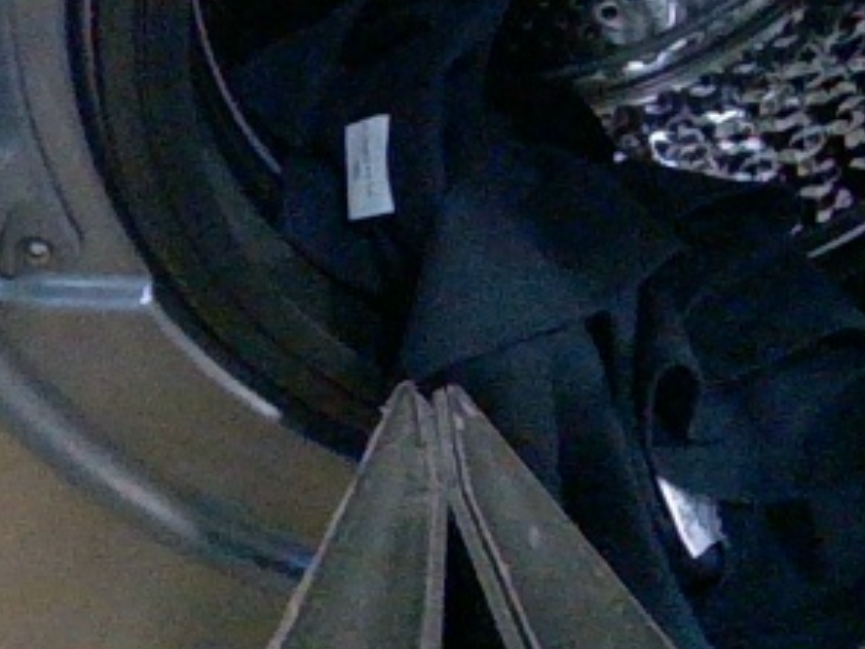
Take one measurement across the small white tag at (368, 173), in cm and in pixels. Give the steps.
Physical span ≈ 4.1 cm
Edge pixels: (366, 118), (370, 218)
Span in the image = √((370 − 366)² + (218 − 118)²) = 100 px
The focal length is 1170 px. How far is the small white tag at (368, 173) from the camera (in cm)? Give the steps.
Distance from the camera = focal length × physical span / span in the image = 1170 × 4.1 / 100 = 48.0 cm
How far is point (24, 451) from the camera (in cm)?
43.4
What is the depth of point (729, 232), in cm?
46.7
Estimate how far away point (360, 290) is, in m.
0.45
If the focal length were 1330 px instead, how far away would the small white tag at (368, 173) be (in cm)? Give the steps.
Distance from the camera = focal length × physical span / span in the image = 1330 × 4.1 / 100 = 54.5 cm
